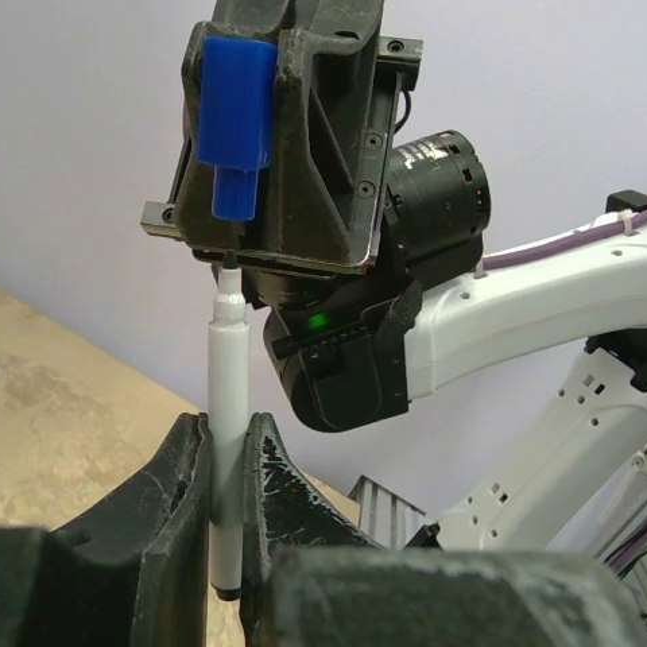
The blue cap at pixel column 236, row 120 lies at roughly 10.8 centimetres from the camera.
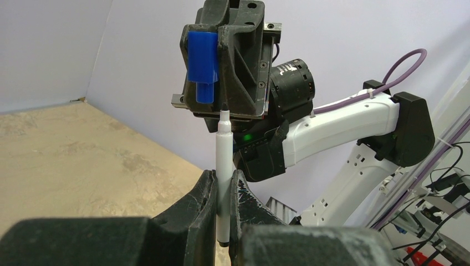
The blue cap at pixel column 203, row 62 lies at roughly 11.0 centimetres from the camera.
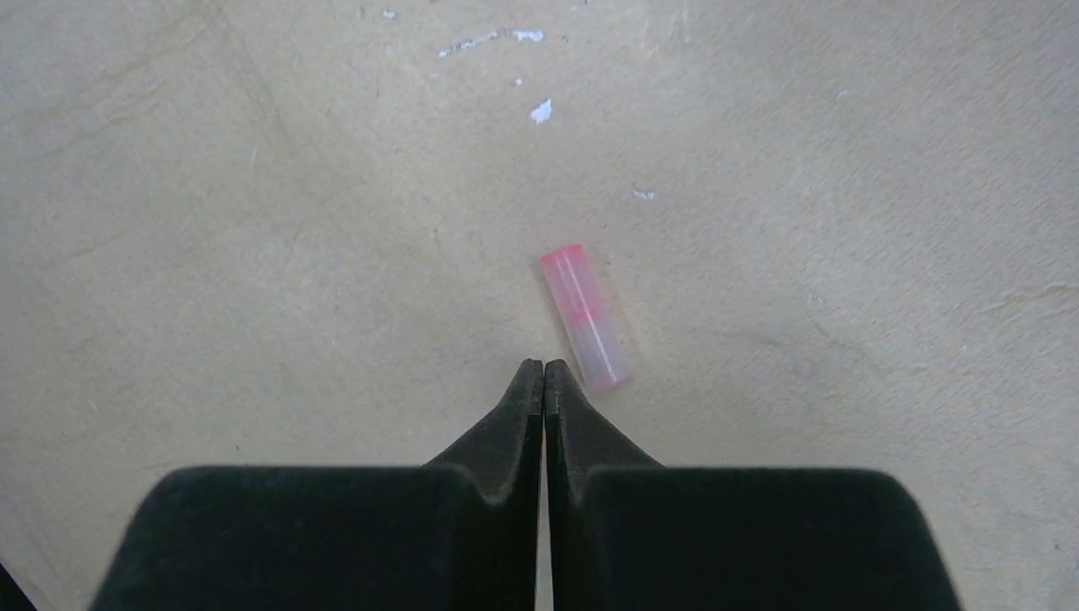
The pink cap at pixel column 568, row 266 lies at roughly 15.6 centimetres from the camera.
